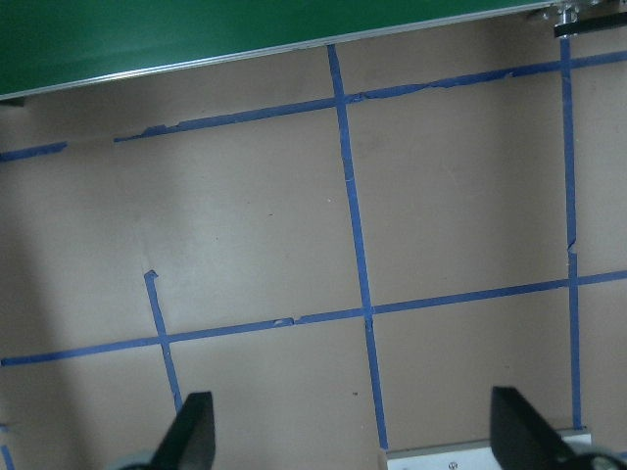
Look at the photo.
Tell me the distance from the viewpoint to the surface at 441,118. Answer in a sentence.
The image puts the surface at 441,118 at a depth of 0.487 m.
Compute the depth difference, the surface at 409,247 minus the surface at 53,37. Answer in a sentence.
The surface at 409,247 is farther from the camera than the surface at 53,37 by 0.114 m.
Is it more than 0.22 m from the camera to the surface at 467,314? (Y/N)
Y
Tell me the distance from the camera to the surface at 178,314. Answer in a sentence.
The camera is separated from the surface at 178,314 by 0.536 m.
Could you estimate how far the surface at 601,208 is from the camera? Answer in a sentence.
Seen from the camera, the surface at 601,208 lies at a depth of 0.506 m.
